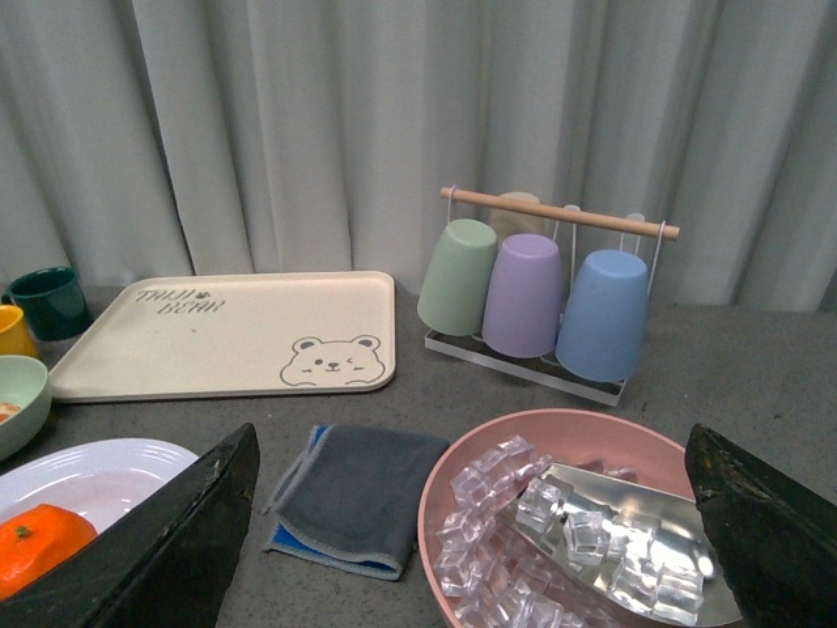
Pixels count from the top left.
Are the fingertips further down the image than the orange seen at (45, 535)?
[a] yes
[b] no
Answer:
b
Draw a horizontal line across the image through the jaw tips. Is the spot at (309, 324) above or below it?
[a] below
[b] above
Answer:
b
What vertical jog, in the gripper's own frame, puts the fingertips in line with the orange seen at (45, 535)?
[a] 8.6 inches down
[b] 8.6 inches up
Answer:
a
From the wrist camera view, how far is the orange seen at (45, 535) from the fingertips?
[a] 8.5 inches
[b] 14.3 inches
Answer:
b
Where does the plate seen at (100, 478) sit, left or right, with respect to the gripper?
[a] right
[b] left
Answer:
b
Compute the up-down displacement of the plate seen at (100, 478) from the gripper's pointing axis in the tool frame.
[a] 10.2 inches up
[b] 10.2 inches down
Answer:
b
